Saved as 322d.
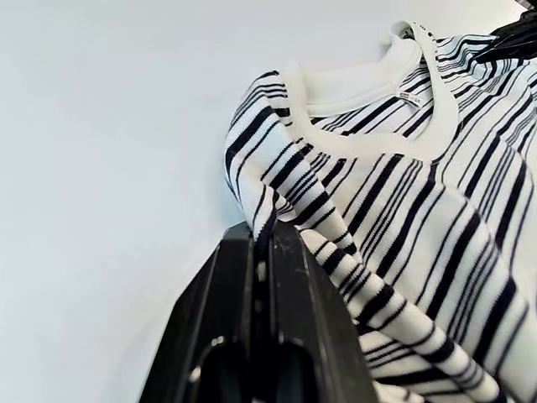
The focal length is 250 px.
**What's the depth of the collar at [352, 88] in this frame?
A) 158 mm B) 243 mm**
A) 158 mm

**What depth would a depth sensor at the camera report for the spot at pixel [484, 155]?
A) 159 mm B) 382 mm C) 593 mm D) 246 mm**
A) 159 mm

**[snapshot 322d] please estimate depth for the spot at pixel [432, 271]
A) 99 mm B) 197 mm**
A) 99 mm

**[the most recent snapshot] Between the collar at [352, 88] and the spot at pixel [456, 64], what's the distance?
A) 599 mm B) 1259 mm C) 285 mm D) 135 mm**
D) 135 mm

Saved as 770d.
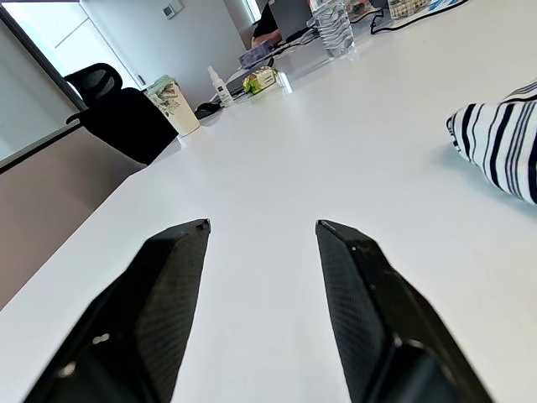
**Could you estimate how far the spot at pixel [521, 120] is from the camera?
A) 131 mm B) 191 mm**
A) 131 mm

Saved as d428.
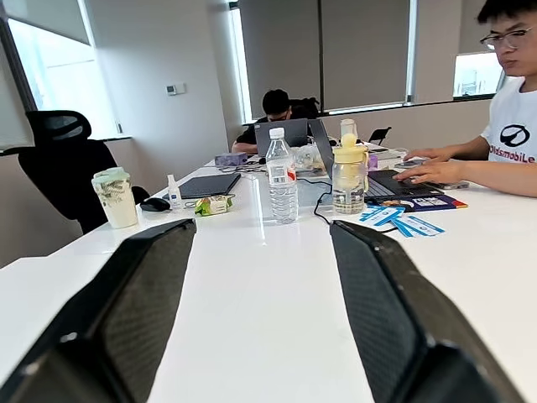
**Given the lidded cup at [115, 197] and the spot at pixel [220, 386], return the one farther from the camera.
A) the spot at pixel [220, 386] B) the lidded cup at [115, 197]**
B) the lidded cup at [115, 197]

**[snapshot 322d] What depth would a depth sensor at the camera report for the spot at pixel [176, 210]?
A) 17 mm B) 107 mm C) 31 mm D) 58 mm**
B) 107 mm

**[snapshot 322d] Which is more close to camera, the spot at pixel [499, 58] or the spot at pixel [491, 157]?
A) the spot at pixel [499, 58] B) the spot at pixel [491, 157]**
B) the spot at pixel [491, 157]

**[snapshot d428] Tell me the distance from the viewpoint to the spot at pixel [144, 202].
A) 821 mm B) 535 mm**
A) 821 mm

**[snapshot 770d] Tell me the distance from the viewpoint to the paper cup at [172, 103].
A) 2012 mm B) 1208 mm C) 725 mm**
C) 725 mm

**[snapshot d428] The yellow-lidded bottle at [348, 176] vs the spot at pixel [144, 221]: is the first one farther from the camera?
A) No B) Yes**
A) No

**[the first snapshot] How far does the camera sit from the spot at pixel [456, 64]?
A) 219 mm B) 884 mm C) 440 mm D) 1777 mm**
A) 219 mm

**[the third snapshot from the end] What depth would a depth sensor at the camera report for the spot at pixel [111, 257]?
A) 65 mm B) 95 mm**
B) 95 mm

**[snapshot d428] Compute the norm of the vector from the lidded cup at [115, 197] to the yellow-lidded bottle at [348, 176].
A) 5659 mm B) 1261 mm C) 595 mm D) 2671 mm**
C) 595 mm

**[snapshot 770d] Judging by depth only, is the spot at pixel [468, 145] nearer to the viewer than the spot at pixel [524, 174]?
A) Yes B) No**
B) No

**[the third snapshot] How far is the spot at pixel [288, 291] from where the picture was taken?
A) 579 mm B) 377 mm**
B) 377 mm

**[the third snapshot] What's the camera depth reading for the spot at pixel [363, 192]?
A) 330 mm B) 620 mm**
B) 620 mm

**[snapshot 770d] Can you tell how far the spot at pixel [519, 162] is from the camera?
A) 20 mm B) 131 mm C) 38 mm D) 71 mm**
B) 131 mm

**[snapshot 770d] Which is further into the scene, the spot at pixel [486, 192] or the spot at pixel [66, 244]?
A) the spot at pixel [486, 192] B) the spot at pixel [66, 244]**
B) the spot at pixel [66, 244]

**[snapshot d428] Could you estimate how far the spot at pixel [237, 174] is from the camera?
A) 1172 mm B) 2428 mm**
A) 1172 mm

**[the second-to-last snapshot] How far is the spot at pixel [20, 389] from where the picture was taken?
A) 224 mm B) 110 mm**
A) 224 mm

